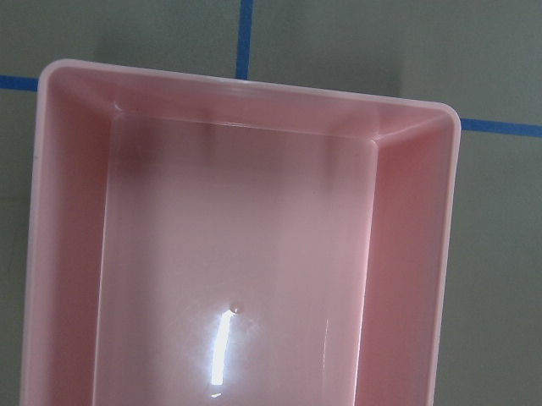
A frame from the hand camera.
Relative to the camera, the spot at [306, 162] sits at a depth of thirty-three centimetres.
Along the camera's viewing axis, the spot at [155, 233] is thirty-two centimetres out.
Checking the spot at [496, 263] against the spot at [19, 112], the one with less depth is the spot at [19, 112].
Between the spot at [192, 104] and the spot at [157, 175], the nearer to the camera turns out to be the spot at [192, 104].
The Euclidean distance from the spot at [192, 104] to the spot at [496, 263] measures thirty centimetres.
The camera is separated from the spot at [2, 243] by thirty-one centimetres.
